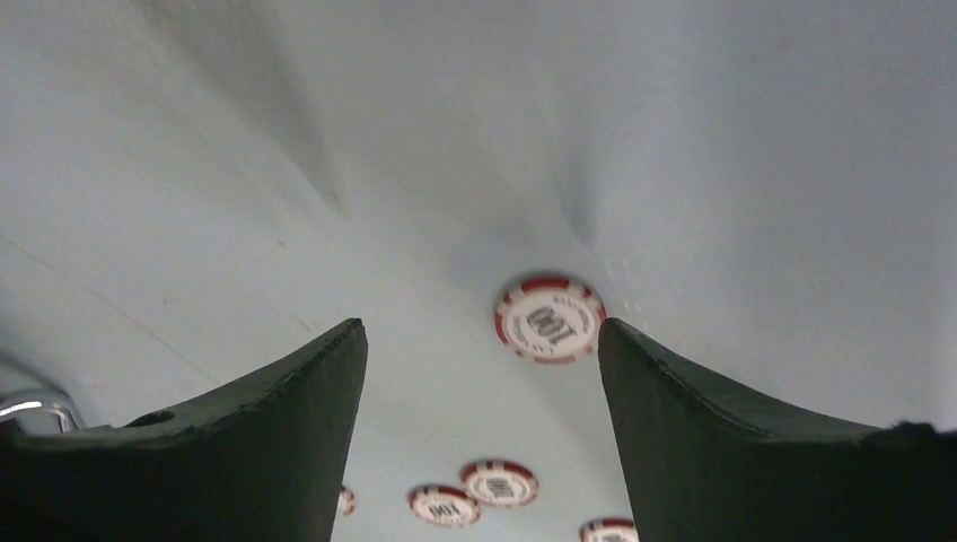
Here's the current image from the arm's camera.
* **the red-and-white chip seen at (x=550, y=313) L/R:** right
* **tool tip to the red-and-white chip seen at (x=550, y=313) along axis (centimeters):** 2.0
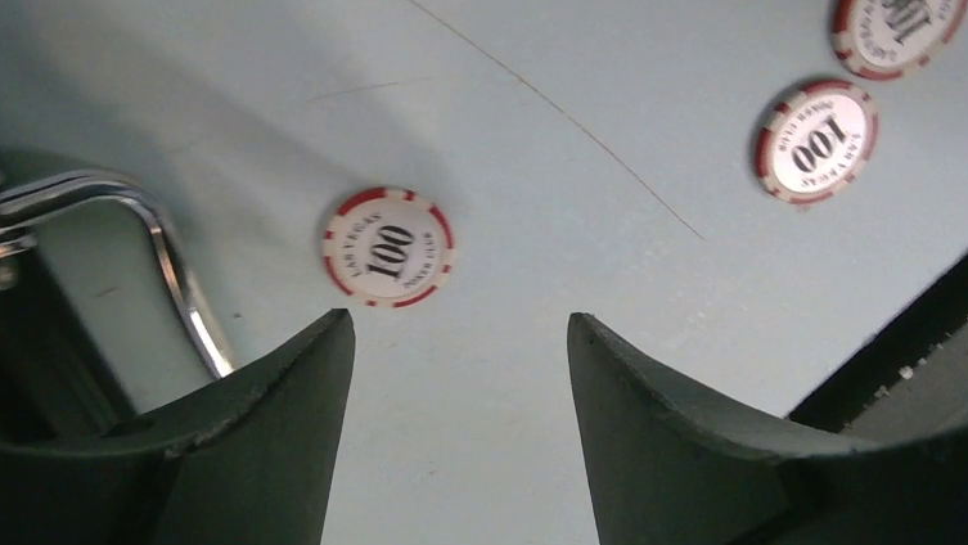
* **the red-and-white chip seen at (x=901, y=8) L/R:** right
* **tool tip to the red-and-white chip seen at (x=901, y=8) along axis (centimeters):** 7.6
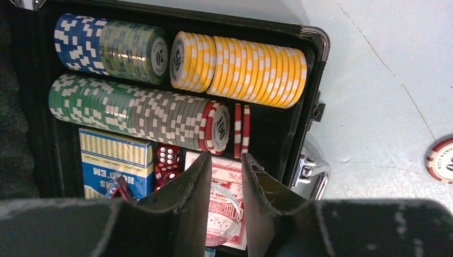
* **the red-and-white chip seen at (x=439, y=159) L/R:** right
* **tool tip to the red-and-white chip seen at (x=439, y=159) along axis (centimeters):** 1.3
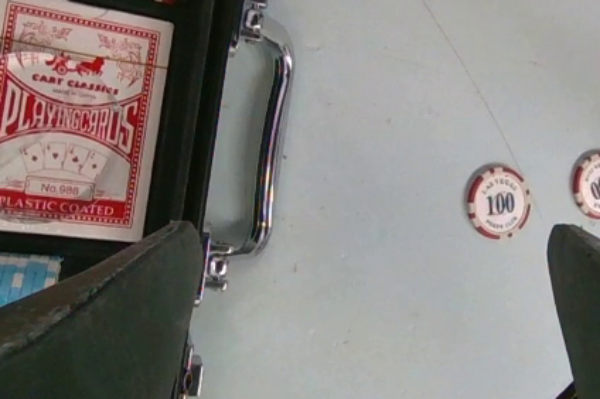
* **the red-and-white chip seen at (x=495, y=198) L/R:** right
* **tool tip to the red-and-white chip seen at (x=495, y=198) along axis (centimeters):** 11.7
